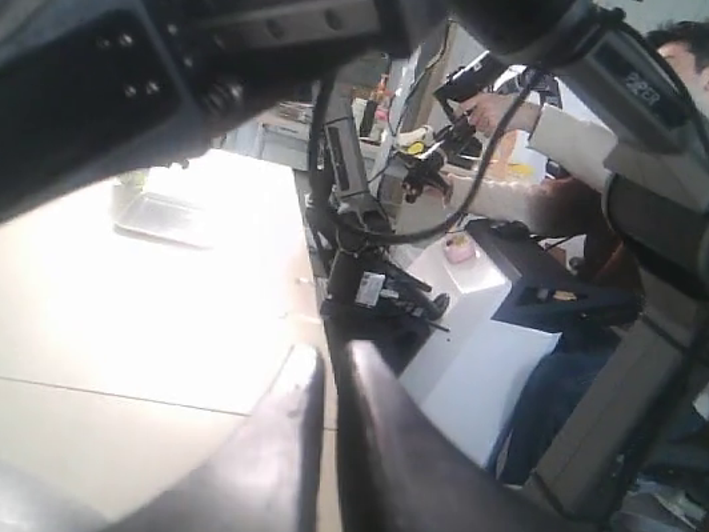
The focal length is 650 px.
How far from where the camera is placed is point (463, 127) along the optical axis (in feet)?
3.498

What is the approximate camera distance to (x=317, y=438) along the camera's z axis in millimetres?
90

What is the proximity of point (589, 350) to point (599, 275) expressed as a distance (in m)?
0.121

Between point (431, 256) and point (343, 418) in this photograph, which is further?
point (431, 256)

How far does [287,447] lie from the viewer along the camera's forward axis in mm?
80

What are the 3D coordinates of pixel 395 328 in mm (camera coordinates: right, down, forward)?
(61, 94, 993)

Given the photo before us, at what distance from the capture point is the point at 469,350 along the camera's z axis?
1.019 meters

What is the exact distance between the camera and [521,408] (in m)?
1.082

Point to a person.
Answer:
(685, 78)

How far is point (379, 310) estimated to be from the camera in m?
0.968

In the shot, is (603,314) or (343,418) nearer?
(343,418)

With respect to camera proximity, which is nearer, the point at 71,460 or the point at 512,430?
the point at 71,460

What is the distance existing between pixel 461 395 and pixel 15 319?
0.654 meters

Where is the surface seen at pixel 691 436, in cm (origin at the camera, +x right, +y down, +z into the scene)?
(50.0, 25.3, 101.0)

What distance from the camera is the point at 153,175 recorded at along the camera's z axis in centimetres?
127.6

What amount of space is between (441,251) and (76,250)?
567 mm

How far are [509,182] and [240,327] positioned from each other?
52.0 centimetres

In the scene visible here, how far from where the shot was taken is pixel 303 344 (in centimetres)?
83.4
